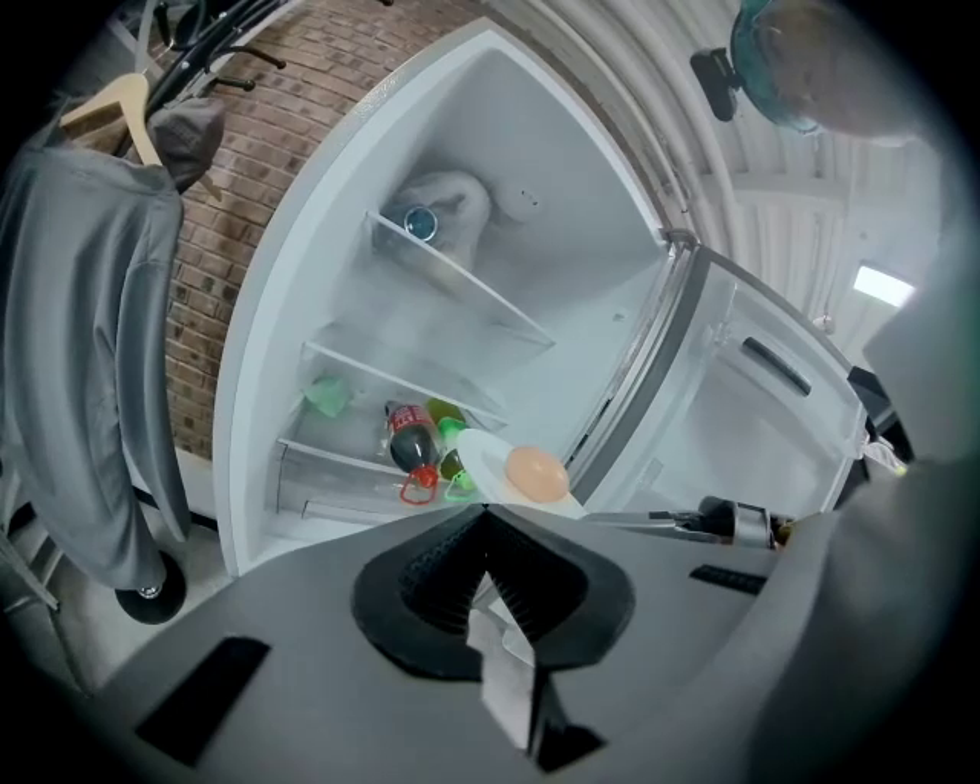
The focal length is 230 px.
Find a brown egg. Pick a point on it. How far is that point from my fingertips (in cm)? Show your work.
Where the fingertips would meet: at (504, 499), depth ≈ 11.0 cm
Brown egg: at (536, 472), depth ≈ 17.9 cm
Ahead = object depth − fingertip depth = 17.9 − 11.0 = 6.9 cm
Right of the fingertips ≈ 3.1 cm
Down from the fingertips ≈ 1.1 cm
Total distance = √(ahead² + right² + down²) = √(6.9² + 3.1² + 1.1²) = 7.6 cm
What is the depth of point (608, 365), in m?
0.361
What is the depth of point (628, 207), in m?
0.266
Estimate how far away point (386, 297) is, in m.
0.524
